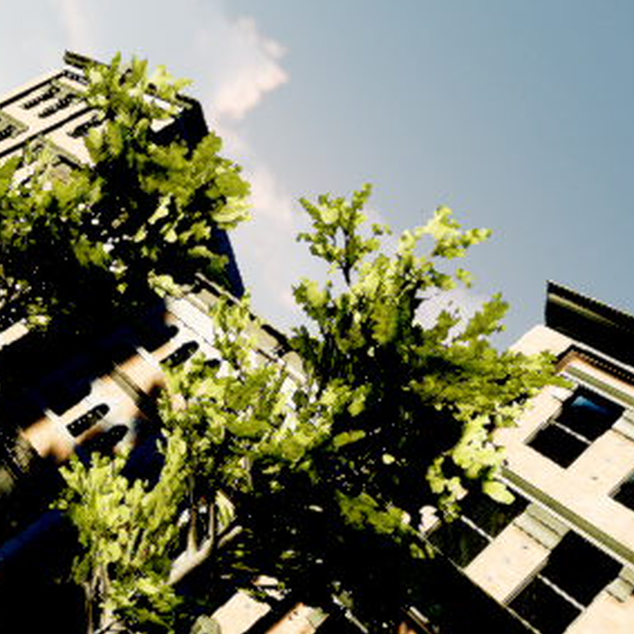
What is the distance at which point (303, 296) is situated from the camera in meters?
11.9

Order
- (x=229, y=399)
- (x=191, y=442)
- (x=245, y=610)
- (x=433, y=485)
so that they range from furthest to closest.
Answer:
(x=245, y=610), (x=191, y=442), (x=433, y=485), (x=229, y=399)

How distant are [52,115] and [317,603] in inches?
990

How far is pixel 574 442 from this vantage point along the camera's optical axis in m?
15.4

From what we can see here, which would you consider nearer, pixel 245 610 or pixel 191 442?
pixel 191 442

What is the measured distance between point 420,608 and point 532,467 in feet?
19.7

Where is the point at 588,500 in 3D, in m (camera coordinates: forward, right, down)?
(14.28, 4.92, 3.40)

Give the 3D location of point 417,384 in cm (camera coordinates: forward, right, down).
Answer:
(1051, 136, 95)

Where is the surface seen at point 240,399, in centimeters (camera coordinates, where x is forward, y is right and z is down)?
(907, -101, 105)

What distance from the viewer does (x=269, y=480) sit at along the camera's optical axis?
9.72 m

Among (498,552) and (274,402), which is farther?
(498,552)

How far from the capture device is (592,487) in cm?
1448

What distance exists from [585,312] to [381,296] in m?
8.35

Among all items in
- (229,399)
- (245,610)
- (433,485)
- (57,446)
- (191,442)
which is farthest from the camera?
(57,446)

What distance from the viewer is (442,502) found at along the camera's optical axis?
967 cm

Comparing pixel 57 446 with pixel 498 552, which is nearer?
pixel 498 552

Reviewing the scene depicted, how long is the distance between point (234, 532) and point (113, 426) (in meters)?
7.14

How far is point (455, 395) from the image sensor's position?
10.4 meters

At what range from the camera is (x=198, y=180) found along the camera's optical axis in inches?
557

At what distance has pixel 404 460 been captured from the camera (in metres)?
11.7

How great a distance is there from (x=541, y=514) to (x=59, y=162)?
1875 centimetres

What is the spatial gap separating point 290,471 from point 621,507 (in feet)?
25.0

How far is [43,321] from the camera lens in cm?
1751
